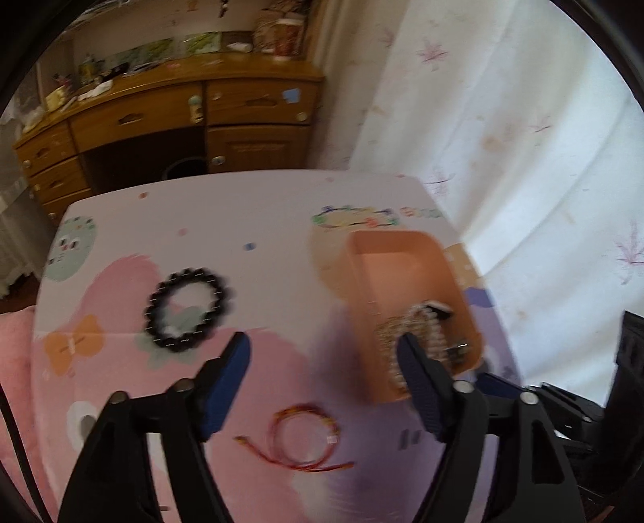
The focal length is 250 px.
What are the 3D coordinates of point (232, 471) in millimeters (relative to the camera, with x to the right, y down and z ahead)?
(-77, 174, 155)

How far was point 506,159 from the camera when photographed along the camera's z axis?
25.3cm

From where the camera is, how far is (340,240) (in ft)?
1.03

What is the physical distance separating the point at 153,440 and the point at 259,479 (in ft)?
0.34

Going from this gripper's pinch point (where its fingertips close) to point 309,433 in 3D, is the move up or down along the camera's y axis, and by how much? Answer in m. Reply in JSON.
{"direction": "down", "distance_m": 0.110}

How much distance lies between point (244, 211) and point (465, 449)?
0.32m

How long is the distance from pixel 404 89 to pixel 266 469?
0.57m

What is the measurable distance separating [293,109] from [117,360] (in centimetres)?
75.4

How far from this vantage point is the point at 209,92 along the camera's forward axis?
0.50 meters

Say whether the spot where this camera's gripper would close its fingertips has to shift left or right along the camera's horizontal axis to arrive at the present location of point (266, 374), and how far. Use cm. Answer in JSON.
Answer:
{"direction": "left", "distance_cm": 5.0}

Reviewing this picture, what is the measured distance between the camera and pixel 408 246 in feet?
1.02

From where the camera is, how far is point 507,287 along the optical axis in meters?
0.29

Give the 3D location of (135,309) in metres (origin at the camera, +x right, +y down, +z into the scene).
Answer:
(-0.198, 0.040, 0.207)

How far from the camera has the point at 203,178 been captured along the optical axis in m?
0.32

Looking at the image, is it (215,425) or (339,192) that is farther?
(339,192)

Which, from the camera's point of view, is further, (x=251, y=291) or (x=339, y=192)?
(x=339, y=192)

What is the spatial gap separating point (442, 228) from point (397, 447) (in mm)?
337

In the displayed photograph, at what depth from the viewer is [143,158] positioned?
0.60 metres

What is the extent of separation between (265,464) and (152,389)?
0.12 metres

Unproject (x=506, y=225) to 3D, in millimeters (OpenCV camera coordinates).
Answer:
(273, -70, 283)

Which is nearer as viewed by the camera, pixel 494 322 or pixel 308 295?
pixel 308 295

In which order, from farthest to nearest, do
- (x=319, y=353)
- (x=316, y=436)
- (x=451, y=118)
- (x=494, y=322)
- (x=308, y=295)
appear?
(x=451, y=118)
(x=494, y=322)
(x=308, y=295)
(x=319, y=353)
(x=316, y=436)

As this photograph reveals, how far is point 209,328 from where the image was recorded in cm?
21.7

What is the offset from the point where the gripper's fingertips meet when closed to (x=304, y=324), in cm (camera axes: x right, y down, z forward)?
(-1.6, 1.7, 11.5)

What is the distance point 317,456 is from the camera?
0.586 ft

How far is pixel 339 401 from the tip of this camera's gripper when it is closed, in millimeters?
119

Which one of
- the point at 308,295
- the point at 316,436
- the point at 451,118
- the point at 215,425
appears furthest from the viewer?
the point at 451,118
